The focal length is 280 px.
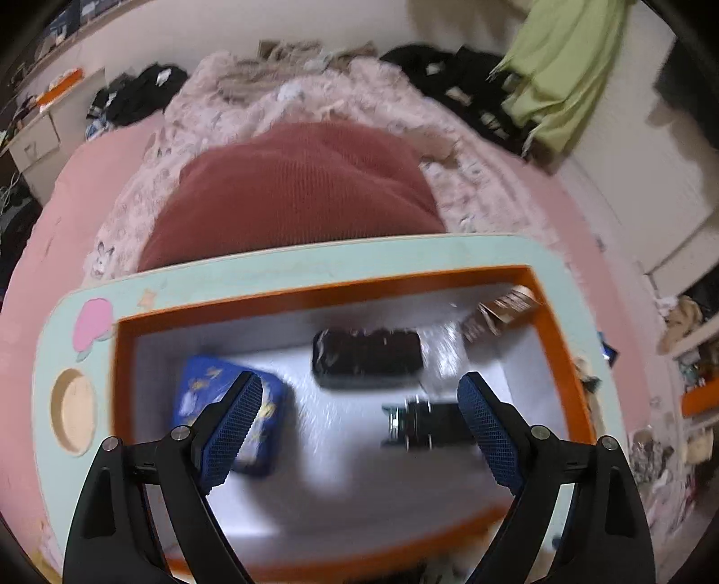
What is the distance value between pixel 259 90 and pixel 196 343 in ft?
2.792

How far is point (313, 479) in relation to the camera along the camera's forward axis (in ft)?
0.457

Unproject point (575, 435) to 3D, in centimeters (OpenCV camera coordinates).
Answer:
(12.8, 7.7, 11.0)

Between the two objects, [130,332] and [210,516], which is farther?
[130,332]

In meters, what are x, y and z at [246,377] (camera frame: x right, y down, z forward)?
(-0.044, 0.029, 0.101)

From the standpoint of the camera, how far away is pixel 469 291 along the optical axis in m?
0.161

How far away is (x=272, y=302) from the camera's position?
0.436 ft

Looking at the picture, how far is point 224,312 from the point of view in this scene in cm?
13.0

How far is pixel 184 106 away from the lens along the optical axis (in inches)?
19.92

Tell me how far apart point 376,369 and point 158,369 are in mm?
133

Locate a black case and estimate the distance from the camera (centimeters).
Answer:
[369, 360], 15.1 centimeters

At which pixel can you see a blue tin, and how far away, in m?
[269, 425], 0.133 m

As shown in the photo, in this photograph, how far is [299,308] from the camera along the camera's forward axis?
0.141 m

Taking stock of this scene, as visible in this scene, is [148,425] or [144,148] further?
[144,148]

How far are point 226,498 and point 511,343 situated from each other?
215 millimetres

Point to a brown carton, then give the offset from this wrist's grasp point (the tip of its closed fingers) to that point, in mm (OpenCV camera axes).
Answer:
[503,310], offset (86, -31, 16)

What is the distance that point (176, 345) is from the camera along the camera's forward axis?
139 mm

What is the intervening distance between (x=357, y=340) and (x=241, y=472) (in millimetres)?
102

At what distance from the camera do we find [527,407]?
0.155 m
